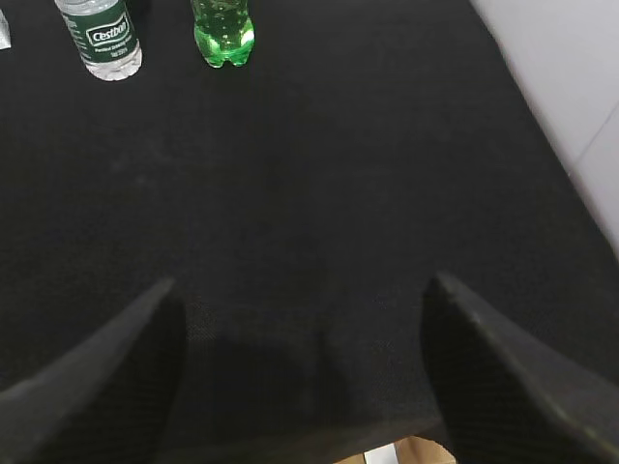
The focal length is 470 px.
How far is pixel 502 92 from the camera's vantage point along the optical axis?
1.540 feet

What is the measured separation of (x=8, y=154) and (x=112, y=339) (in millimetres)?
405

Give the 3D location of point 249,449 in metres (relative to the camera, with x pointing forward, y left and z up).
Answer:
(0.300, 0.039, -0.147)

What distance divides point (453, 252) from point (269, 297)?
14.7 centimetres

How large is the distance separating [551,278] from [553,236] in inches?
1.54

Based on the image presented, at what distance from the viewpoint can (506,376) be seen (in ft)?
0.257

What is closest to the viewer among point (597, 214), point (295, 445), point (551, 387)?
point (551, 387)

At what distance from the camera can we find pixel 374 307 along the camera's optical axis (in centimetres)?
34.7

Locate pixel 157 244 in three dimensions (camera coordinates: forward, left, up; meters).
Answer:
(0.370, 0.120, -0.023)

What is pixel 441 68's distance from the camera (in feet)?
1.599

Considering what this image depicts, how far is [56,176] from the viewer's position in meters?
0.402

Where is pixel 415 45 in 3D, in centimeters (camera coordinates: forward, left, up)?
(50.6, -11.0, 17.9)

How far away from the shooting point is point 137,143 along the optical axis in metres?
0.426

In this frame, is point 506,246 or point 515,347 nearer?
point 515,347

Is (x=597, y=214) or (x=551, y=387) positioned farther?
(x=597, y=214)

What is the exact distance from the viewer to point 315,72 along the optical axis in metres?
0.483

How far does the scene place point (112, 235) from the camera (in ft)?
1.222

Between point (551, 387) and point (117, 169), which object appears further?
point (117, 169)

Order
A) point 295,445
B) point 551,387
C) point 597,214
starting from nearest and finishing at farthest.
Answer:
point 551,387, point 295,445, point 597,214

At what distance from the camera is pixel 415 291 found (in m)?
0.355

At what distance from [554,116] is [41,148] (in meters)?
0.468

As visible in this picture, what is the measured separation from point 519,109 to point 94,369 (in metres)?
0.463

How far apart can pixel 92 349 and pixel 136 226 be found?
1.020ft
